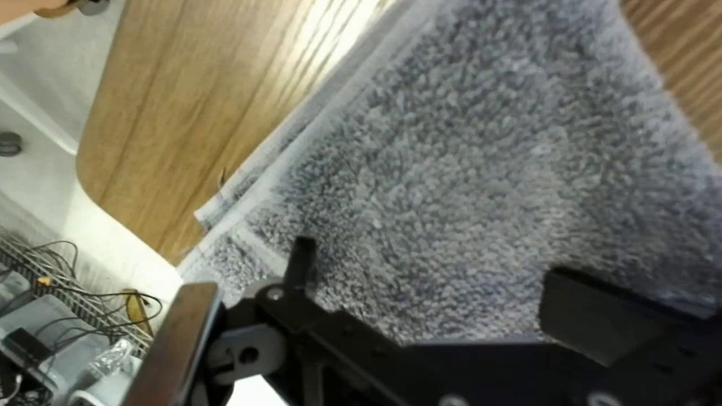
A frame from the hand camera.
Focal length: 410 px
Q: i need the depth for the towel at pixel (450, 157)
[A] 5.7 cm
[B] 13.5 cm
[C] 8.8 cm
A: [B] 13.5 cm
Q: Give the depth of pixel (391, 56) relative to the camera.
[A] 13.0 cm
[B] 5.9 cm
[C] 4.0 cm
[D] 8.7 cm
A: [A] 13.0 cm
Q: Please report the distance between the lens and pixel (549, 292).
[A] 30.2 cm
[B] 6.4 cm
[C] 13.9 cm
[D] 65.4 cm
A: [C] 13.9 cm
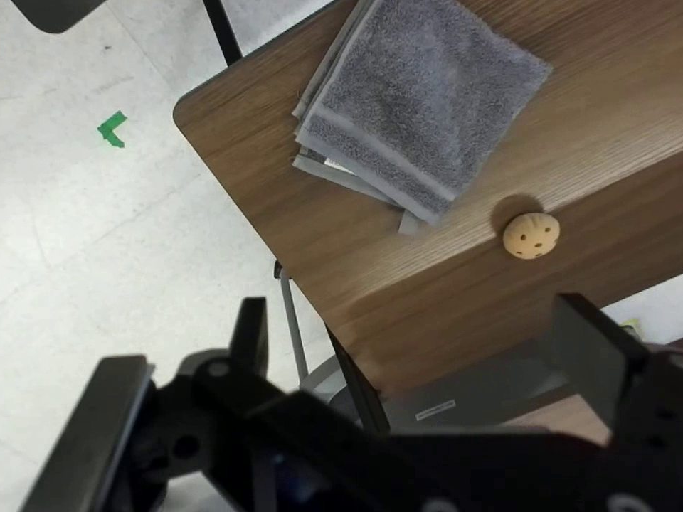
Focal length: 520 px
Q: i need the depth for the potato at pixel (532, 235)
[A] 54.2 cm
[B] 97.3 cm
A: [A] 54.2 cm
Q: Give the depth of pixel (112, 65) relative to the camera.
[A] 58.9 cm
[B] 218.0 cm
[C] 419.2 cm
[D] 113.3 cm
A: [D] 113.3 cm
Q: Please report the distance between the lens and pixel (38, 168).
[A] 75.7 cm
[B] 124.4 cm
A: [B] 124.4 cm
